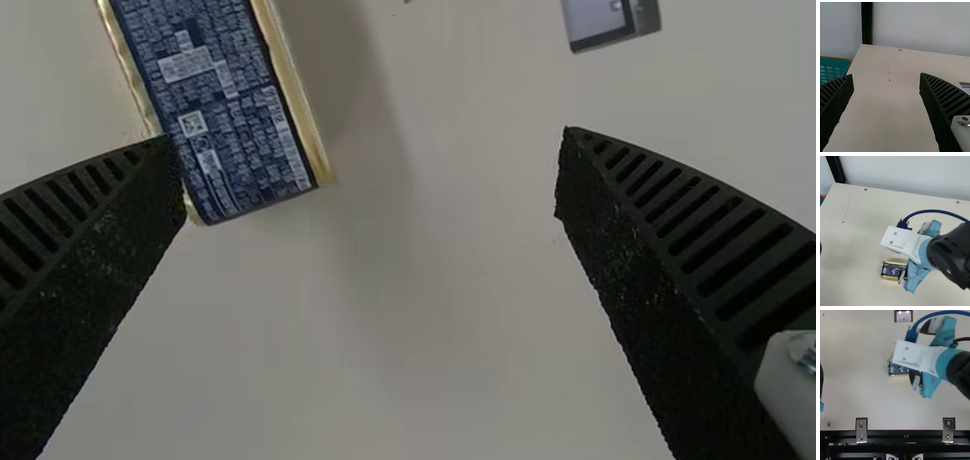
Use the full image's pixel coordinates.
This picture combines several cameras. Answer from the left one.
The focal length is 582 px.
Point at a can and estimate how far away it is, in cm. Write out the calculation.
Position in the image: (205, 67)
Endpoints: (134, 93), (287, 40)
Size in pixels = √((287 - 134)² + (93 - 40)²) = 162 px
Physical size ≈ 4.9 cm
Depth = focal length × physical size / size in pixels = 582 × 4.9 / 162 = 17.6 cm
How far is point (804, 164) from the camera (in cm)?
32.3
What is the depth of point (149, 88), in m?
0.175
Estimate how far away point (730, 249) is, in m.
0.080
